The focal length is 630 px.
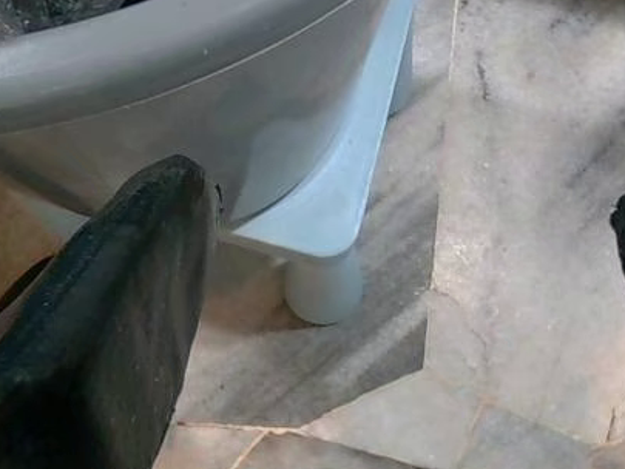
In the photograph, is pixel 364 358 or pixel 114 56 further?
pixel 364 358

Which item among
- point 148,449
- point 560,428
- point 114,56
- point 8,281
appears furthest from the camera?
point 8,281

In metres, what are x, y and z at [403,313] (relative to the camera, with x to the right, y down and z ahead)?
(0.096, 0.082, 0.637)

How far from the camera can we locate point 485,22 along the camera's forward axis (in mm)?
693

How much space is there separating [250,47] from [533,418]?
582mm

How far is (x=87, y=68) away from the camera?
119 mm

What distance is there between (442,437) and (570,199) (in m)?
0.286

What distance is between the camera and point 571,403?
612 millimetres

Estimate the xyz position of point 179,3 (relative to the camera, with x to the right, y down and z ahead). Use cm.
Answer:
(-2.6, -4.5, 12.1)

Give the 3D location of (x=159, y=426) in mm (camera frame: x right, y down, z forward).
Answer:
(-19, 25, 83)

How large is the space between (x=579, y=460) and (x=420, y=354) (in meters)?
0.186

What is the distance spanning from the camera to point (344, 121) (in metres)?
0.407

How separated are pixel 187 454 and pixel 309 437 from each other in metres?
0.119

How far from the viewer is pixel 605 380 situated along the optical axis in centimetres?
61.4

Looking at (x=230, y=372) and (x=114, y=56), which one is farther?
(x=230, y=372)

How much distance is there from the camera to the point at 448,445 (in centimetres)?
61.2

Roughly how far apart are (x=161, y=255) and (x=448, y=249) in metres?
0.591

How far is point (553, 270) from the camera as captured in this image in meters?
0.637

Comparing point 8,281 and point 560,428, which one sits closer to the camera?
point 560,428

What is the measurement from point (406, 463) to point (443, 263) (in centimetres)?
20.2

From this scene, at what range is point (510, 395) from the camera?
2.020 ft

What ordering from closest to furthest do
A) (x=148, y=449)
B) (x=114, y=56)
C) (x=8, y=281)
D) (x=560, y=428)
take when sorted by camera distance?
(x=148, y=449) < (x=114, y=56) < (x=560, y=428) < (x=8, y=281)

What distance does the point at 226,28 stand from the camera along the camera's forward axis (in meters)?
0.123
